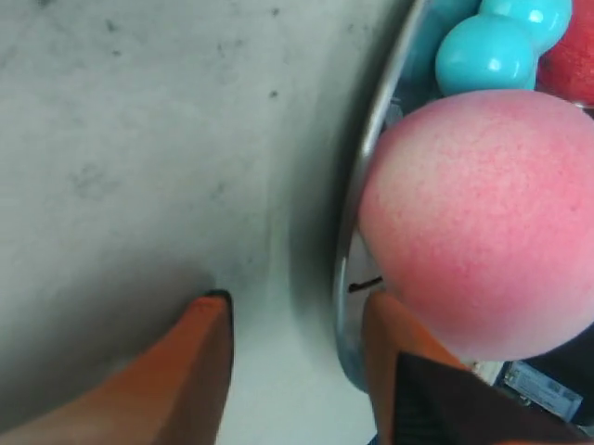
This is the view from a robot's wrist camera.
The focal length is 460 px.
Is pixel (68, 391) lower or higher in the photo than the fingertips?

lower

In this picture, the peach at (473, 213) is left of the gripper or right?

right

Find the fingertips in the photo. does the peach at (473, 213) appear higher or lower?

higher

